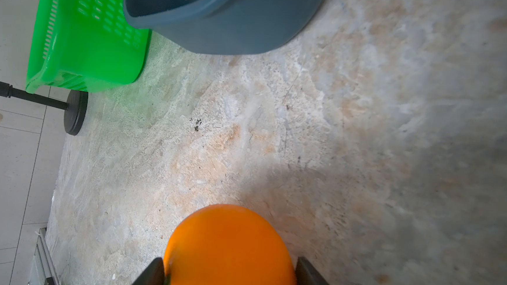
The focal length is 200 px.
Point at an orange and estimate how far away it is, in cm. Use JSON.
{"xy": [229, 269], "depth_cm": 7.3}
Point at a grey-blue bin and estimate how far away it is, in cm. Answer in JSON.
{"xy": [245, 18], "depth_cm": 10.7}
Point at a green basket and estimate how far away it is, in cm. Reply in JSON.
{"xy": [88, 51], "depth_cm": 22.3}
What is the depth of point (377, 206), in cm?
9.5
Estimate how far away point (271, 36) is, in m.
0.12
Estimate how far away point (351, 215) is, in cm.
10.1
